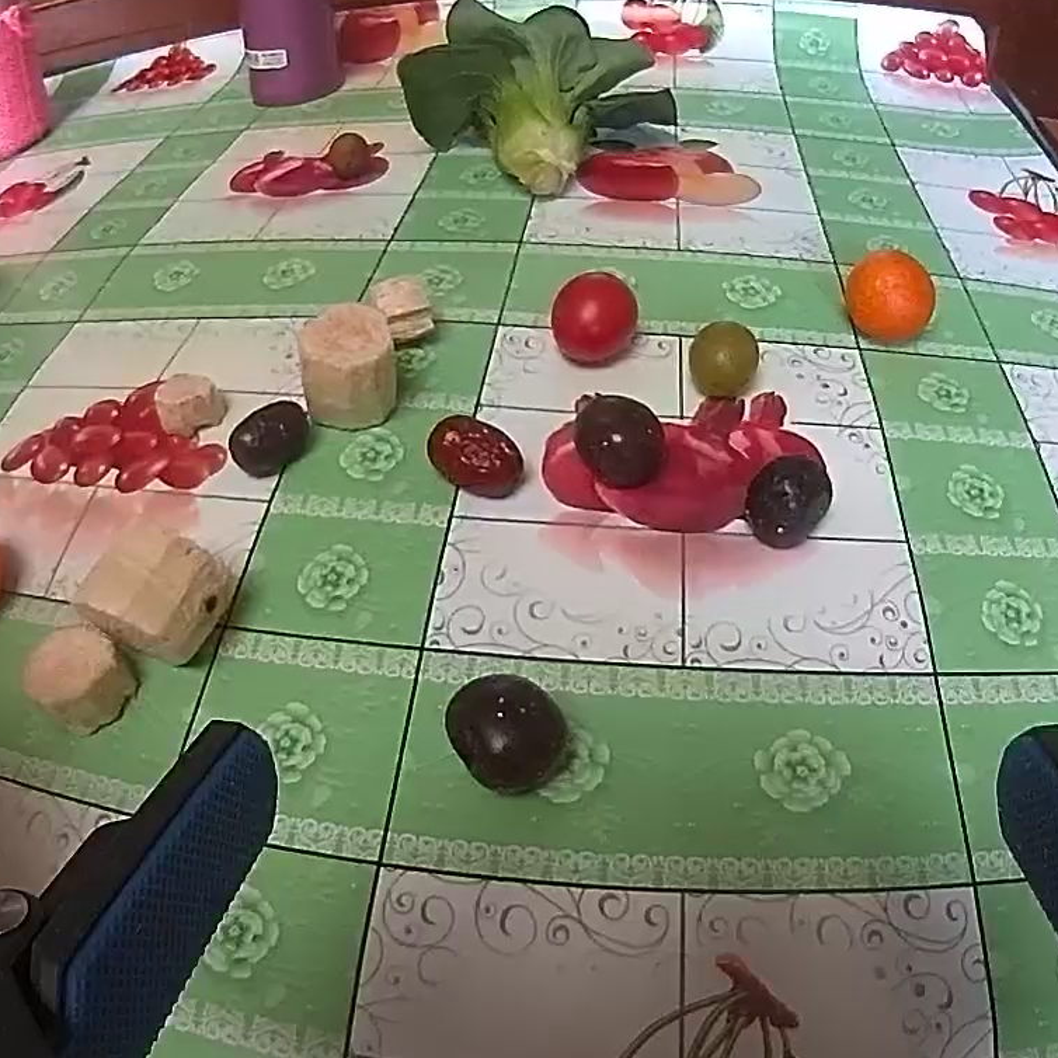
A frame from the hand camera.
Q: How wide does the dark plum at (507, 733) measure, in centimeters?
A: 2.5 cm
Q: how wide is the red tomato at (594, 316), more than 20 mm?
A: yes
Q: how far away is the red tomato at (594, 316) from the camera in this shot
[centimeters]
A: 28.6 cm
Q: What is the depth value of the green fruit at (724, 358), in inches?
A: 10.9 in
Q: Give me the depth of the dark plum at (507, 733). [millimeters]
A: 180 mm
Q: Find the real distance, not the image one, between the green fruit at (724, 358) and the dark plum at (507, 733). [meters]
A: 0.148 m
